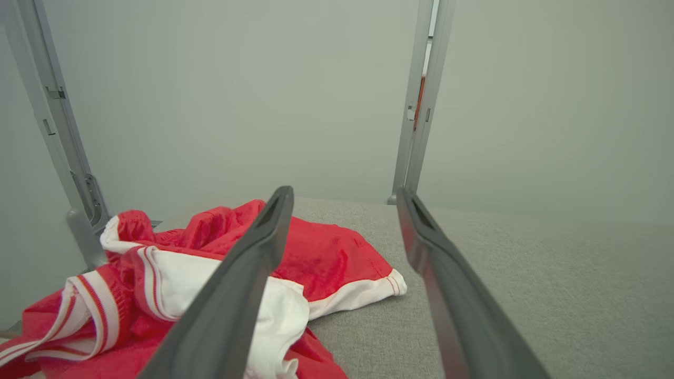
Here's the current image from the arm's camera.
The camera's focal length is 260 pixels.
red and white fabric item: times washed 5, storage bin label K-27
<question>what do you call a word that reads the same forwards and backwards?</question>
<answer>A palindrome</answer>
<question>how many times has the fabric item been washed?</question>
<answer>5 times</answer>
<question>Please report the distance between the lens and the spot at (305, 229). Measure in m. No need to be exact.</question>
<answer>0.28 metres</answer>
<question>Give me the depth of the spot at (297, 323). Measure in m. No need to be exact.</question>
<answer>0.18 metres</answer>
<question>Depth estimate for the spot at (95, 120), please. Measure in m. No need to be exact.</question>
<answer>0.75 metres</answer>
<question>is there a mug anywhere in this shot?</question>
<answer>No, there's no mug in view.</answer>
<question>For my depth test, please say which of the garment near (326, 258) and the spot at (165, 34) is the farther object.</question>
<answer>the spot at (165, 34)</answer>
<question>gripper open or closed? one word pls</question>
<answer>Open</answer>
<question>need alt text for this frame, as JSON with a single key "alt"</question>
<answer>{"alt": "Two dark gripper fingers over a crumpled red and white garment on a grey surface, with pale panels behind"}</answer>
